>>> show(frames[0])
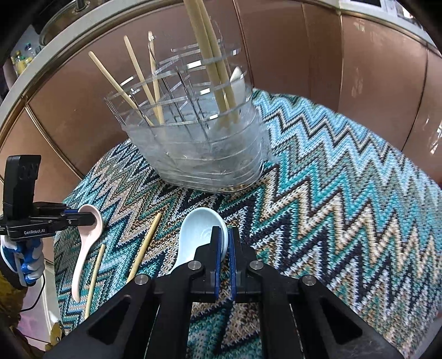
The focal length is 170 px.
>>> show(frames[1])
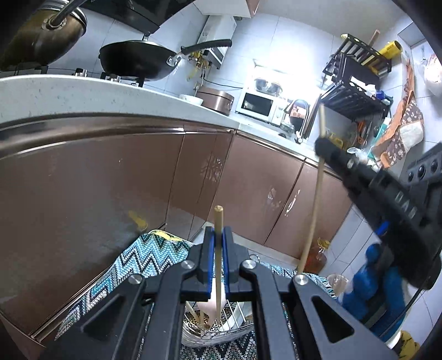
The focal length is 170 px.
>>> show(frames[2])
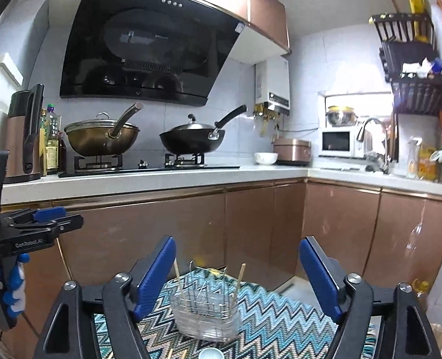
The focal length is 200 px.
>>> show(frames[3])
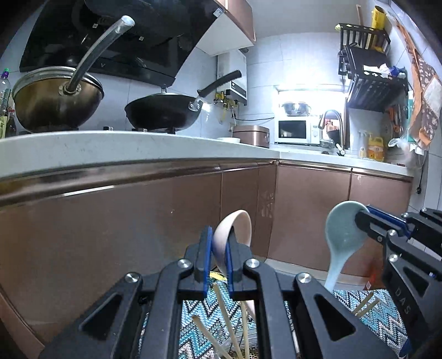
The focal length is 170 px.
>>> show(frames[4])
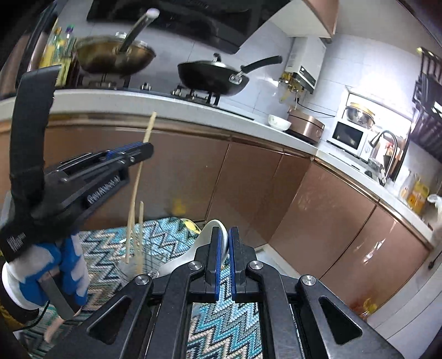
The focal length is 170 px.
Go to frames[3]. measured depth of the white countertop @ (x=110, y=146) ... 199 mm
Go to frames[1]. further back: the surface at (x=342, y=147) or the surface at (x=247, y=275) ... the surface at (x=342, y=147)
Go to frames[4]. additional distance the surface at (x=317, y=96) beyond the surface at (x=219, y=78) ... 702 mm
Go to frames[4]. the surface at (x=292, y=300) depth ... 61 mm
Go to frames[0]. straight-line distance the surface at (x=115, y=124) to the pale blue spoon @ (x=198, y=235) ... 360 mm
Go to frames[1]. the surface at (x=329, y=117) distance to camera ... 1193 mm
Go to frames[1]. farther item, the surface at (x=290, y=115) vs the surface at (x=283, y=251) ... the surface at (x=290, y=115)
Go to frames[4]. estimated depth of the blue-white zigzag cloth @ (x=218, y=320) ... 270 mm
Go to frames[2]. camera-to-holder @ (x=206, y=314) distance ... 323 mm
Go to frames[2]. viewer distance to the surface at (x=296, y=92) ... 1633 mm
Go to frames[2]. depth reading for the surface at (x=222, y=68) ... 1322 mm
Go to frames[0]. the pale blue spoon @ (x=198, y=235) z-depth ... 137 mm
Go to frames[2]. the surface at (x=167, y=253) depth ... 112 mm
